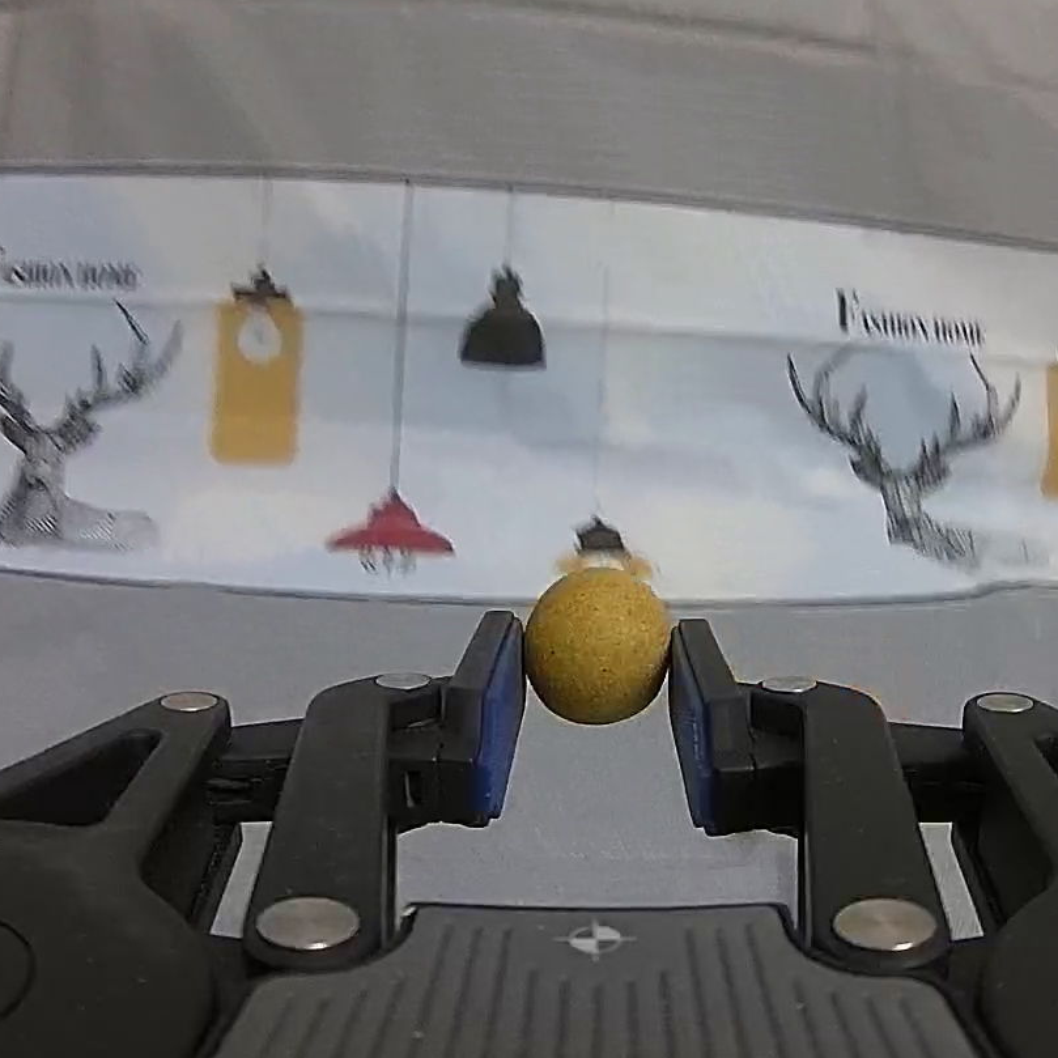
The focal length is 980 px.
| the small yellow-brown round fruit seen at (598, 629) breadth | 0.020 m. |
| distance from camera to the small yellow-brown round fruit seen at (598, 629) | 0.133 m. |
